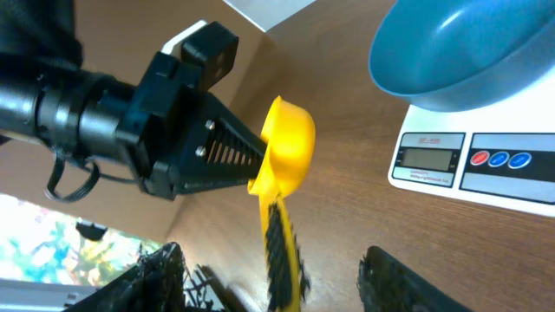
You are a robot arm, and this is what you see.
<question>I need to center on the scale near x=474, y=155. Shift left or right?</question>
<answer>Right.</answer>
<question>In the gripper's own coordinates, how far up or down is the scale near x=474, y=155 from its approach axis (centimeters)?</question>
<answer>Down by 3.5 cm.</answer>
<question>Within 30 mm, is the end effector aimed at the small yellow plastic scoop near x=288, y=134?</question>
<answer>Yep.</answer>
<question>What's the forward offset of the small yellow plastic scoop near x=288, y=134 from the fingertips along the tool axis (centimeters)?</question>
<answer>Approx. 8.6 cm.</answer>
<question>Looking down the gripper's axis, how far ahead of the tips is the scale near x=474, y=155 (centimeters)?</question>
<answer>Approx. 16.1 cm.</answer>
